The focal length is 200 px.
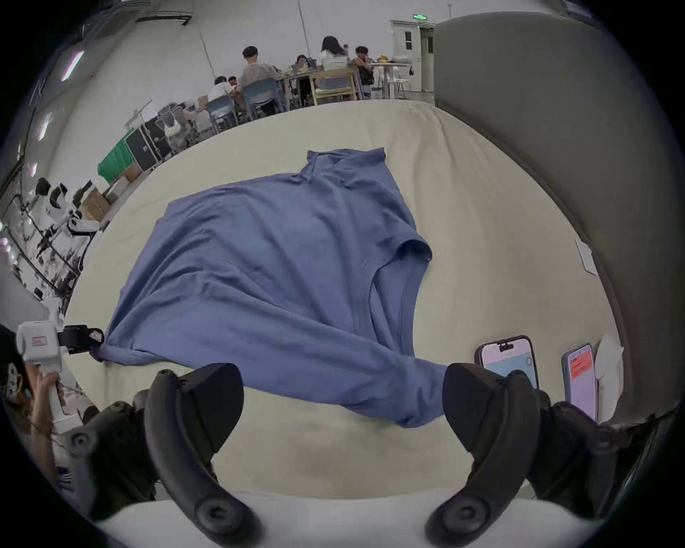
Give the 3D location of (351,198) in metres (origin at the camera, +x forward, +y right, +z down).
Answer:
(0.326, 0.015, -0.127)

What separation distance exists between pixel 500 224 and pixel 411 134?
388mm

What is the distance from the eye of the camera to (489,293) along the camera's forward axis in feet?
0.68

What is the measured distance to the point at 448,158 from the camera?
1.263 feet

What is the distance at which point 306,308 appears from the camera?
9.02 inches

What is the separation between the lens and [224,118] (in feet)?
7.63

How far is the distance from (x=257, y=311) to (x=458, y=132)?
2.478 ft

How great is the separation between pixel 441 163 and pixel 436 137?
0.18 metres

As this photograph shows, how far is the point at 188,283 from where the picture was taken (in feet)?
0.89

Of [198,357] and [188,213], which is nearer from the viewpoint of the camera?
[198,357]

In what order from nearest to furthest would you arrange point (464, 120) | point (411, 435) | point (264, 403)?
point (411, 435)
point (264, 403)
point (464, 120)

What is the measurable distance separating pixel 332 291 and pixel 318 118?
0.81 meters

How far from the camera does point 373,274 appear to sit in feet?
0.77

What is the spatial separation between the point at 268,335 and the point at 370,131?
0.60m

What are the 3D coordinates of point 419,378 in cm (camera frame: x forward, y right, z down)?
(16.1, 7.0, 9.5)

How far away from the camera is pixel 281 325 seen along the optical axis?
0.718ft

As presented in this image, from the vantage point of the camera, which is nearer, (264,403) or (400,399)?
(400,399)

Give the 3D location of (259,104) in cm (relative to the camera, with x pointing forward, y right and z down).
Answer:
(202.3, -115.3, -236.6)

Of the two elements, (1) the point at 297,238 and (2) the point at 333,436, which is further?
(1) the point at 297,238

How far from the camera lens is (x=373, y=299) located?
0.21 m

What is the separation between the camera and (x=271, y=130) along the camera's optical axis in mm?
678

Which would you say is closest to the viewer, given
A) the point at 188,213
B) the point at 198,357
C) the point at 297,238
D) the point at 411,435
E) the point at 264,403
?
the point at 411,435

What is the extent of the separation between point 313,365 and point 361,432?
0.273 feet
